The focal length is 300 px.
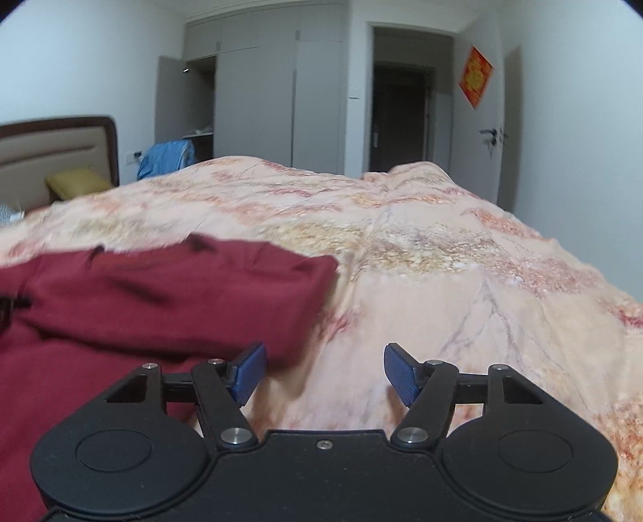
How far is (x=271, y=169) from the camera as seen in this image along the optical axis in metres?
1.477

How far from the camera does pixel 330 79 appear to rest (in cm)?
231.4

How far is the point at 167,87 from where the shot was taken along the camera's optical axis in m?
2.284

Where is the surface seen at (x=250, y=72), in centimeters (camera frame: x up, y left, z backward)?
(197.4, 72.5, -234.8)

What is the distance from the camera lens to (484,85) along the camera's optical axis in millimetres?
1673

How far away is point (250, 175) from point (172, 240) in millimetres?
1054

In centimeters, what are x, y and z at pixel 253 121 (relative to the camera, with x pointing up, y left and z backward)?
(148.5, 68.9, -253.5)

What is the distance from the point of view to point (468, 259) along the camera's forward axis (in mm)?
331

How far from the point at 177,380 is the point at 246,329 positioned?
0.316 feet

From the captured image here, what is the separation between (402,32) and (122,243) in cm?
309.9

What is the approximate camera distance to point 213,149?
2687 millimetres

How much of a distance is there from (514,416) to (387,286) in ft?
0.768

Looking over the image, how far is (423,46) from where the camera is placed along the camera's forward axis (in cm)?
270.0

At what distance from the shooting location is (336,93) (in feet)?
7.754

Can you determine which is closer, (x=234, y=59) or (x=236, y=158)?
(x=236, y=158)

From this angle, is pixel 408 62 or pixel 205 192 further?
pixel 408 62

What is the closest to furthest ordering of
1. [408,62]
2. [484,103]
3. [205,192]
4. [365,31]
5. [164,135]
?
[205,192], [484,103], [365,31], [164,135], [408,62]

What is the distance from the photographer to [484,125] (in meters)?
1.796

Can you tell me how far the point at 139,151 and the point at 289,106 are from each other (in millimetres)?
1458

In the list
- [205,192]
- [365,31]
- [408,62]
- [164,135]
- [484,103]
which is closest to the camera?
[205,192]

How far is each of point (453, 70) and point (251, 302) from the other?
3.010 m

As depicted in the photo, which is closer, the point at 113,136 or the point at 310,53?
the point at 113,136

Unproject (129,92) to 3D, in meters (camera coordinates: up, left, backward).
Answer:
(1.617, 1.719, -1.831)
